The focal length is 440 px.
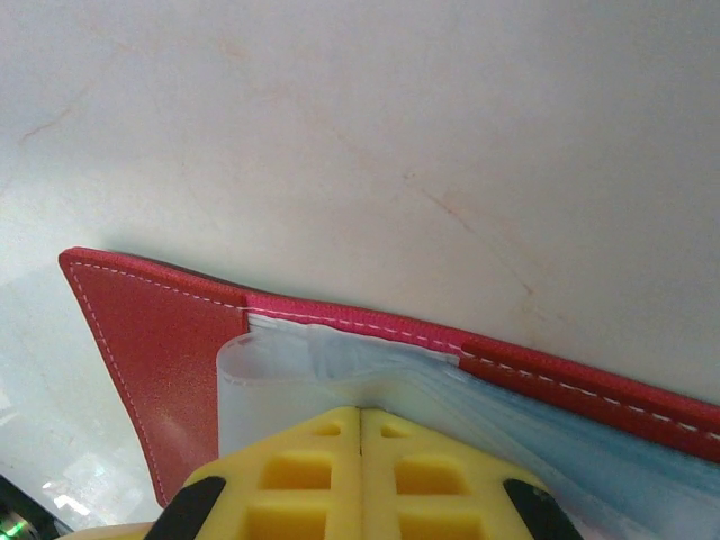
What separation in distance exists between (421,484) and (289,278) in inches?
1.76

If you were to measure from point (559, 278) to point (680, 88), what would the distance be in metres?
0.03

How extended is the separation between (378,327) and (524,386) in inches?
1.04

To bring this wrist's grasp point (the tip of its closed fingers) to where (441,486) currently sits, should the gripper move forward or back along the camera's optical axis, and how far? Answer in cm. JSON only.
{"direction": "back", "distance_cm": 2.2}

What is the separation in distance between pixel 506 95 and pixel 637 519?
0.07 meters

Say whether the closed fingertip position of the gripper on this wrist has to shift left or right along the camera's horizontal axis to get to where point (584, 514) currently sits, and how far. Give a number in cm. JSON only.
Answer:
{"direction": "right", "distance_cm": 3.8}

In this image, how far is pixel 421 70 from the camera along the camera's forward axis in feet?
0.20

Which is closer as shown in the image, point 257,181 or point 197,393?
point 257,181

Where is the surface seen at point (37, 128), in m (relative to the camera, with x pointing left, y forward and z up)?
(0.081, 0.111, 0.036)

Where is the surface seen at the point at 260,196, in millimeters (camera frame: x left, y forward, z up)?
(18, 84, 14)

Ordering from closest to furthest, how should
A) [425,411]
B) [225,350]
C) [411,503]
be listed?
[411,503] → [425,411] → [225,350]

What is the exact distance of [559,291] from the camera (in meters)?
0.06

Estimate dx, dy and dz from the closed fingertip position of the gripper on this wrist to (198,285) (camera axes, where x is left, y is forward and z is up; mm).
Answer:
(37, 5, 30)

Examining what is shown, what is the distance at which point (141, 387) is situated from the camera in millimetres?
134

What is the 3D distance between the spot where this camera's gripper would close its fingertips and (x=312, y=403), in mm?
12

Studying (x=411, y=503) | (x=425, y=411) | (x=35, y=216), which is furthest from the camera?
(x=35, y=216)

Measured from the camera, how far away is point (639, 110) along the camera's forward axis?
0.165ft

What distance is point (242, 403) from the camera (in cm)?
10.5

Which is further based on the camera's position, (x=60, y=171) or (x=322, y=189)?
(x=60, y=171)

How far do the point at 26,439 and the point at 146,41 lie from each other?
0.833ft

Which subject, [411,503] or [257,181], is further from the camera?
[257,181]

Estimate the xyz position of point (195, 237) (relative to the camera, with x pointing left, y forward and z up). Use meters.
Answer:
(0.036, 0.098, 0.007)

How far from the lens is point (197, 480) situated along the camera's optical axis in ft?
0.21

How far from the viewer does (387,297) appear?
79 millimetres

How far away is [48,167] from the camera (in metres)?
0.12

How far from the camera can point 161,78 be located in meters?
0.08

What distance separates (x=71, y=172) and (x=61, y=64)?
2.7 cm
